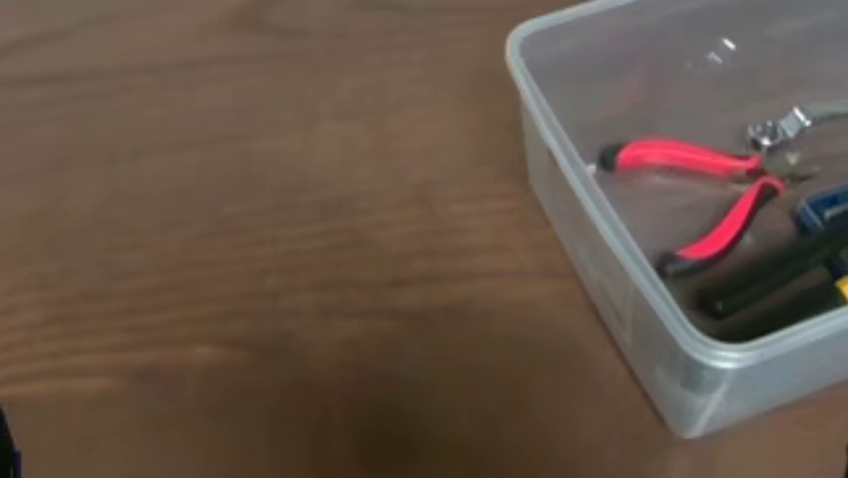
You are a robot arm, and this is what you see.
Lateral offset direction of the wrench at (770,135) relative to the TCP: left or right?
right

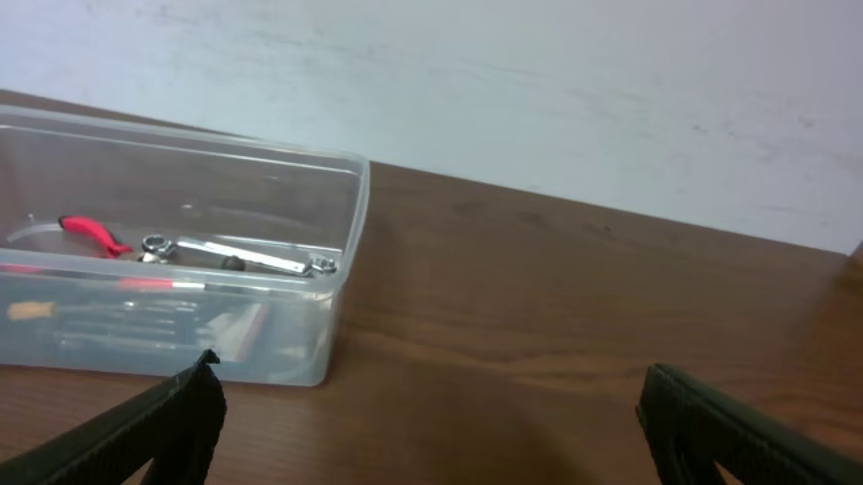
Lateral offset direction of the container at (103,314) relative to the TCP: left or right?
left

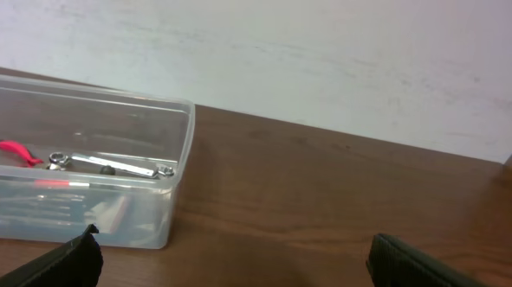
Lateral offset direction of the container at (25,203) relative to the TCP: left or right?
left

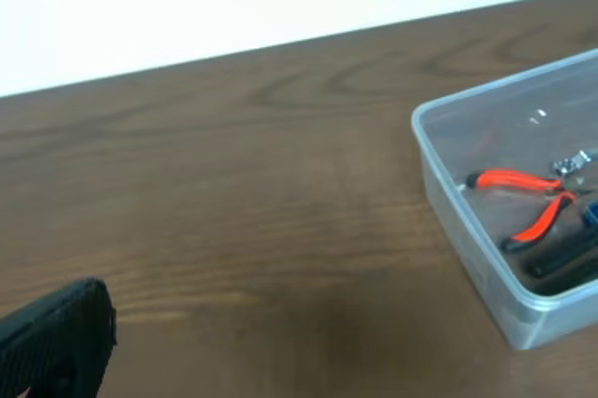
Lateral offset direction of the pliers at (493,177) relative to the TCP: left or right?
right

